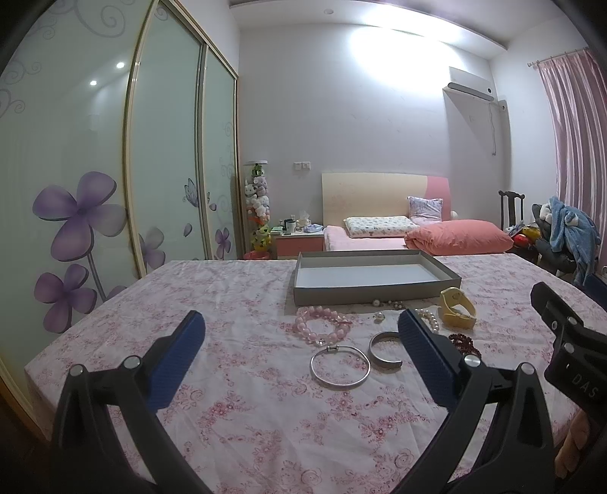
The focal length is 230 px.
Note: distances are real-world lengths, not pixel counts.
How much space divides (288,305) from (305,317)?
0.060 m

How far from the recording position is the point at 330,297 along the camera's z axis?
1.264 ft

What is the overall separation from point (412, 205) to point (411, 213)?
0.094 metres

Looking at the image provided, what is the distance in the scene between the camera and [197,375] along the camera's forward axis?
0.743 feet

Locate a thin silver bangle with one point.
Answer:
(340, 367)

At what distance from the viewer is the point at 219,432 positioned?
0.507 ft

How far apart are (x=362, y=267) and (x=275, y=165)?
2.026 m

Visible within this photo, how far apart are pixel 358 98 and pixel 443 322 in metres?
2.501

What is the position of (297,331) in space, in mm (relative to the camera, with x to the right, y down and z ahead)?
(-8, 120, 320)

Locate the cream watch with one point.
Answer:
(457, 312)

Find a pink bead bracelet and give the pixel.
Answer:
(321, 328)

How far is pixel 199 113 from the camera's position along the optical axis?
1.386 m

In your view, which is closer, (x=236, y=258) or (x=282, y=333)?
(x=282, y=333)

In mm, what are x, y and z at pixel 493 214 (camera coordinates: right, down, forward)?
(2522, -439, 2302)

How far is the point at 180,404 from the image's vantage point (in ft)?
0.588

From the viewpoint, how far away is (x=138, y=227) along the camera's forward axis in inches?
35.63

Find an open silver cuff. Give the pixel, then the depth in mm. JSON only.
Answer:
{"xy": [384, 354], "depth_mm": 259}

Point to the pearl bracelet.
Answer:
(429, 317)

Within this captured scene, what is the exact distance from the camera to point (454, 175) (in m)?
2.233

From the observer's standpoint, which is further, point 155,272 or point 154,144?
point 154,144

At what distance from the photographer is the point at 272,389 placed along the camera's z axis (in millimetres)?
216

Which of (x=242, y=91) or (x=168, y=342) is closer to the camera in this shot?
(x=168, y=342)
